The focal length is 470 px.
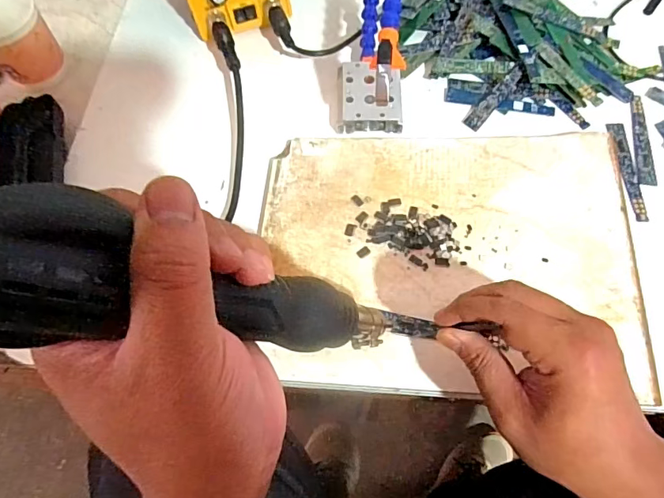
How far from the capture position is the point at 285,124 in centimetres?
43.5

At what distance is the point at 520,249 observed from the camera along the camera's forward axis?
0.367 metres

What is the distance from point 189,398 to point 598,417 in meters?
0.200

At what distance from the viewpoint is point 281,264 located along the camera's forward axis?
0.377 m

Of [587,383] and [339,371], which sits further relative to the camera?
[339,371]

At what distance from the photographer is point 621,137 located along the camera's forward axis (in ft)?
1.357

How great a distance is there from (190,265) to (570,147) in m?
0.371

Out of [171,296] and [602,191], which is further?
[602,191]

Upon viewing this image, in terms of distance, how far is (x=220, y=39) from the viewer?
0.438 m

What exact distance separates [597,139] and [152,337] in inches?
16.02

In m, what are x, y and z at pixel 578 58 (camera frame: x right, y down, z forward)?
(0.234, -0.180, 0.433)

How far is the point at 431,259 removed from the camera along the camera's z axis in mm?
368

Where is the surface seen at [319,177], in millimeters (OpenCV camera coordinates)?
(-10, -61, 404)

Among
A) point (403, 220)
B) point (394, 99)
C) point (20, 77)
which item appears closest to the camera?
point (403, 220)

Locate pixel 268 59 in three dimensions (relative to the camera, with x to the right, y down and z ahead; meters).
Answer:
(-0.062, -0.186, 0.468)

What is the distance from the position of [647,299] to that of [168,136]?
0.427 metres

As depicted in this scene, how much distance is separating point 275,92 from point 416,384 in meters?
0.292

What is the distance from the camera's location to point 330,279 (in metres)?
0.366

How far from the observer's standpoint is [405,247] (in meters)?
0.372

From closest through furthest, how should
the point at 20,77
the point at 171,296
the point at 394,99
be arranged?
the point at 171,296
the point at 394,99
the point at 20,77

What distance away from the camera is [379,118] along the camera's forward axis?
41.4 cm

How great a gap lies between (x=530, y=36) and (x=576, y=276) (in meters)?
0.237

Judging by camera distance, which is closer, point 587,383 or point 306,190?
point 587,383
